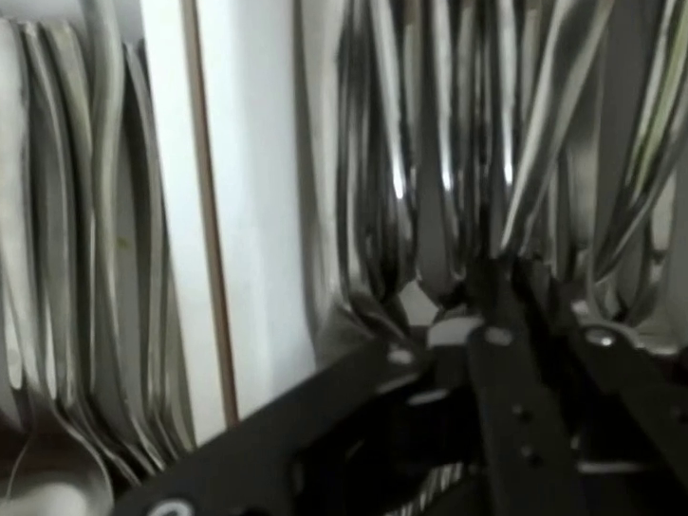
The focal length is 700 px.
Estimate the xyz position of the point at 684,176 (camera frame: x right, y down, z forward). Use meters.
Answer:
(0.082, -0.019, 0.162)

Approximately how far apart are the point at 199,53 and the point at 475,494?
0.099m

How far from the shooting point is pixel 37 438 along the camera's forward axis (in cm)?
21.4

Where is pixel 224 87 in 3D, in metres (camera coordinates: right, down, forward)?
(-0.024, -0.035, 0.141)

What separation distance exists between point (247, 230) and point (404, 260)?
4.3 centimetres

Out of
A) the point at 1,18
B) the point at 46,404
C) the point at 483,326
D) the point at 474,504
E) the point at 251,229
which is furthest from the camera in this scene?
the point at 46,404

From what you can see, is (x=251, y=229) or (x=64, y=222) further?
(x=64, y=222)

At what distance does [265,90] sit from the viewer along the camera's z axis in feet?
0.494

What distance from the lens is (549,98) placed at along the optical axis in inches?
5.94

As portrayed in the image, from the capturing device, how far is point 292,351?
175 mm

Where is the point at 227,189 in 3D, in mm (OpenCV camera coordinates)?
(-25, -15, 149)

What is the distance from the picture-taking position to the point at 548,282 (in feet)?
0.494

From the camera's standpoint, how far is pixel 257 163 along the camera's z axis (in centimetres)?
15.1

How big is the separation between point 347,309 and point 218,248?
0.126ft

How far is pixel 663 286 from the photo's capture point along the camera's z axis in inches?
6.66

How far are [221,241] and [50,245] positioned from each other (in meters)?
0.070

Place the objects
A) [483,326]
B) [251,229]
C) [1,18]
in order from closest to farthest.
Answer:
1. [483,326]
2. [251,229]
3. [1,18]

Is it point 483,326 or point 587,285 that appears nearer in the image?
point 483,326

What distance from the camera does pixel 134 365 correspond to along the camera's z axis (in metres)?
0.208

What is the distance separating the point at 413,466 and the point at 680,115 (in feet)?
0.315

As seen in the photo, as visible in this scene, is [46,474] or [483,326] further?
[46,474]

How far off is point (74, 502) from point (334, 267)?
4.32 inches

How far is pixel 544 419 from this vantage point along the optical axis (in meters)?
0.096
